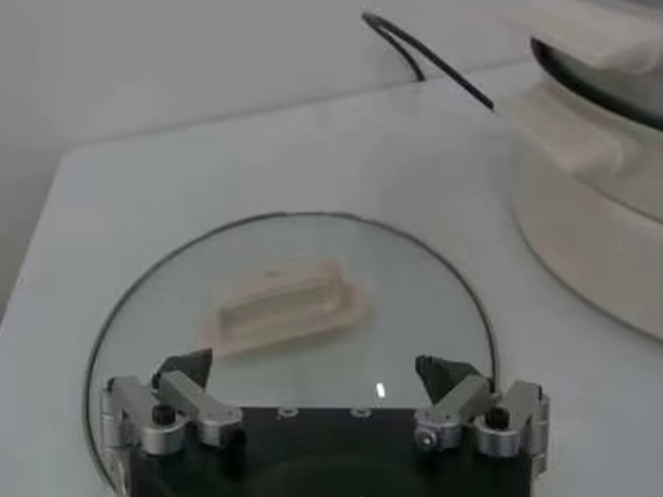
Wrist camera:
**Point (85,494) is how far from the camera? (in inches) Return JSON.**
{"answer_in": 11.2}

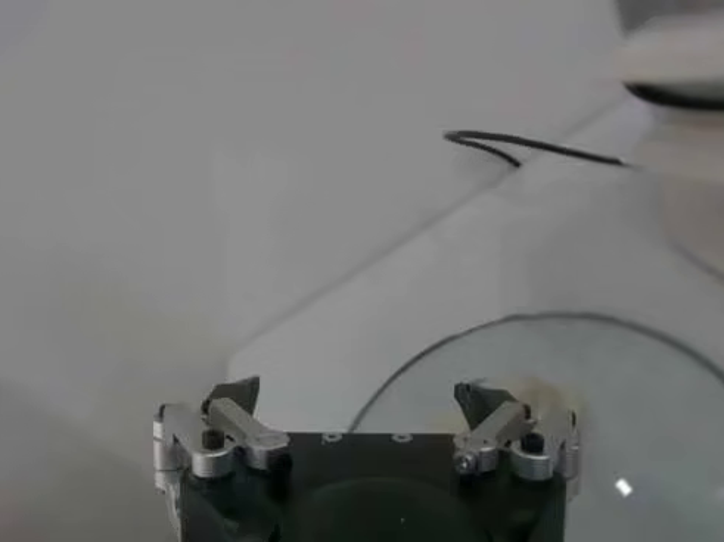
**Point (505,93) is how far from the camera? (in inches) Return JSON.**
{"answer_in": 23.5}

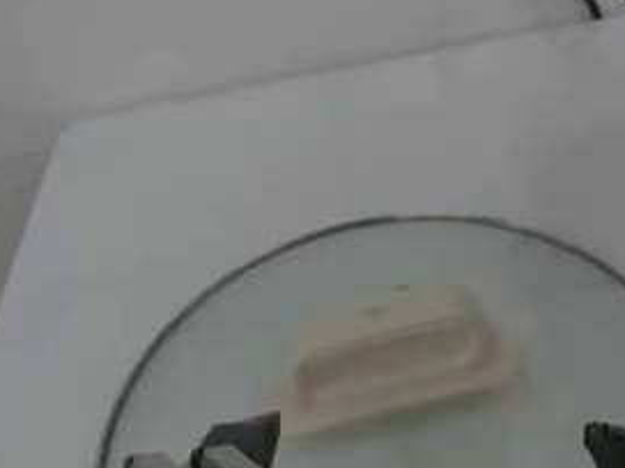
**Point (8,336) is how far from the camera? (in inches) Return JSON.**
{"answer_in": 17.5}

